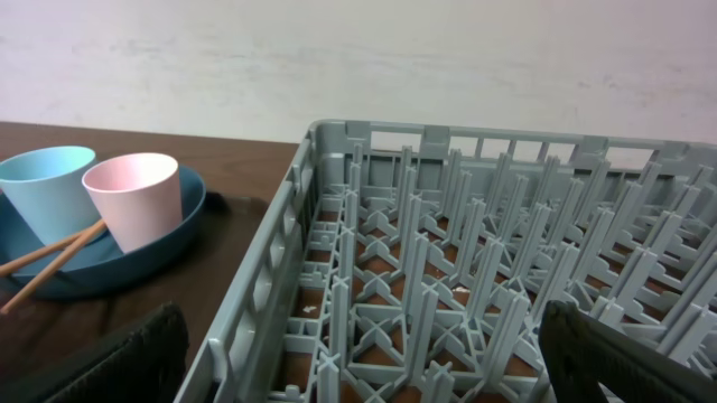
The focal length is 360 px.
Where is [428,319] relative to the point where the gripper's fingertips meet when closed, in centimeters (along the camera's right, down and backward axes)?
(4.6, 3.9, -13.0)

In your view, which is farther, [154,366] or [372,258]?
[372,258]

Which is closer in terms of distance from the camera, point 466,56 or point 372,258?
point 372,258

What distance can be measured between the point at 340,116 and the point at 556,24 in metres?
0.336

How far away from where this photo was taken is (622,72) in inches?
20.42

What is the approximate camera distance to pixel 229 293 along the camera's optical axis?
0.194 meters

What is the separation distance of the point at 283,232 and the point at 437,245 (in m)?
0.172

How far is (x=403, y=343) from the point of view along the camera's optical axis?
10.80 inches

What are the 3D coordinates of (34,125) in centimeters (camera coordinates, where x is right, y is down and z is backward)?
(-57.9, -13.4, -65.0)

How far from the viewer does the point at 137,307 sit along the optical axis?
12.00 inches

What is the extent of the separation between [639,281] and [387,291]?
8.09 inches

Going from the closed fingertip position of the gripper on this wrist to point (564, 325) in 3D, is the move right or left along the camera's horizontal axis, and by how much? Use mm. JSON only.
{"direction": "right", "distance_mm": 50}

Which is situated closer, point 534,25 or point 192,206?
point 192,206

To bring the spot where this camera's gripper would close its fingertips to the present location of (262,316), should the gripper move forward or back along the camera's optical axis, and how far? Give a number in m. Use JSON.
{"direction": "forward", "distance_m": 0.131}

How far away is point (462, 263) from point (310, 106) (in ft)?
1.229

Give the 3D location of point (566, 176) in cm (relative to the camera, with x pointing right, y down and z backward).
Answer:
(24.2, -2.7, -41.4)

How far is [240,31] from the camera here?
545 mm

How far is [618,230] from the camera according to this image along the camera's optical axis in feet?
1.223

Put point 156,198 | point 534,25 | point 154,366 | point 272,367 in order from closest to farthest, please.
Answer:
point 154,366 → point 272,367 → point 156,198 → point 534,25

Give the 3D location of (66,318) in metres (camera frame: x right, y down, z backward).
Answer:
(-0.234, 0.096, -0.291)

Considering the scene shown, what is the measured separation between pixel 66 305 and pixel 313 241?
217mm

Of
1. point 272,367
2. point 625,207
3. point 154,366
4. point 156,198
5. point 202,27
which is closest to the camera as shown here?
point 154,366

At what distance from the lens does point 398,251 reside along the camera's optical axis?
37.3 centimetres

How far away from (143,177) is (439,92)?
0.420m

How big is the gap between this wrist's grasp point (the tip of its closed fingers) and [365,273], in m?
0.234

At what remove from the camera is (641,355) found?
0.065 meters

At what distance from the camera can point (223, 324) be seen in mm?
176
